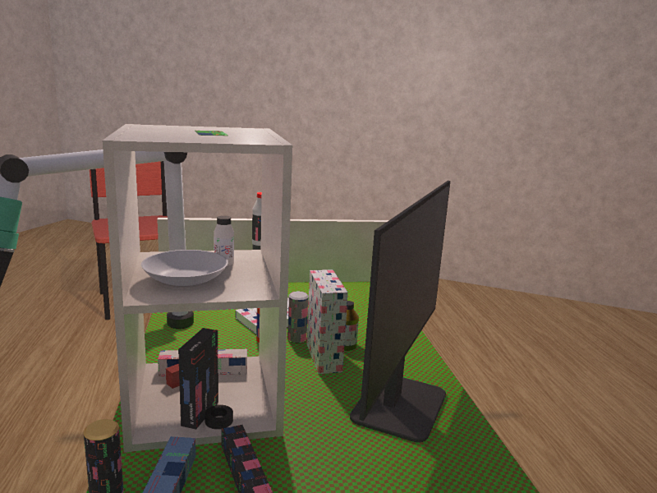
[request] depth of the box near 326,320
(a) 964.9 centimetres
(b) 127.7 centimetres
(c) 491.8 centimetres
(d) 250.6 centimetres
[reply] b
[request] Estimate the camera's range to the monitor near 402,319.
(a) 11.7 centimetres
(b) 24.4 centimetres
(c) 106.9 centimetres
(d) 51.1 centimetres
[reply] c
[request] Say the depth of the bowl near 184,266.
(a) 41.3 centimetres
(b) 182.2 centimetres
(c) 111.0 centimetres
(d) 67.7 centimetres
[reply] c
[request] How far away does the point at 194,132 sit from the point where this was shot?
(a) 53.8 centimetres
(b) 103.1 centimetres
[reply] b
